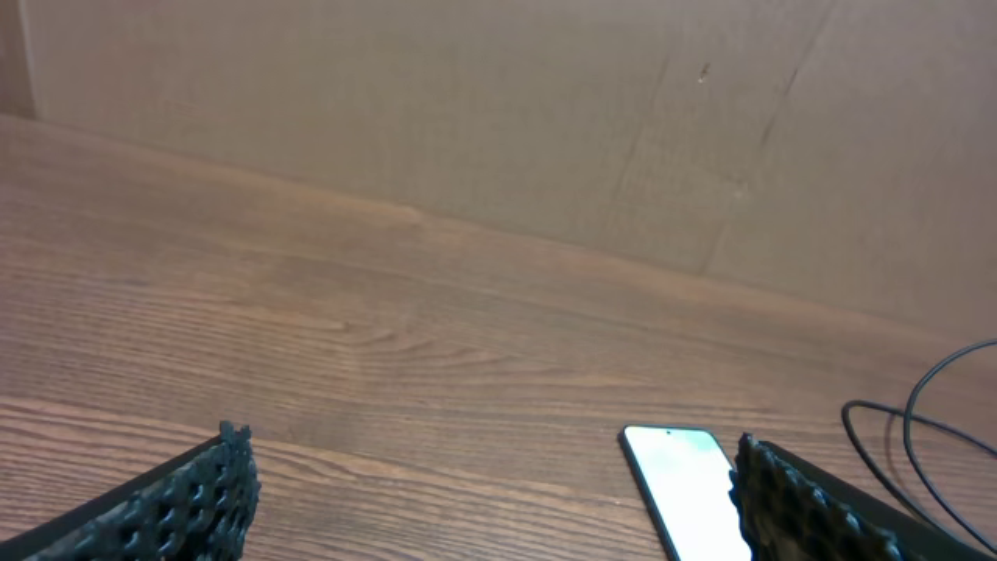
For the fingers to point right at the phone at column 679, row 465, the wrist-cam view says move down.
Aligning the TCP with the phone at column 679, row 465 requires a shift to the right.
